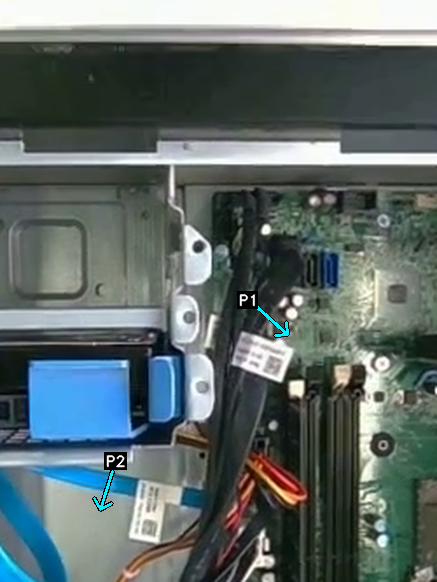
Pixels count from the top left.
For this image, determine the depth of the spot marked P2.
32.9 centimeters
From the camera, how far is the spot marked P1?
32.4 centimeters
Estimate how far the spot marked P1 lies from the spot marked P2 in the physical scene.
12.4 centimeters
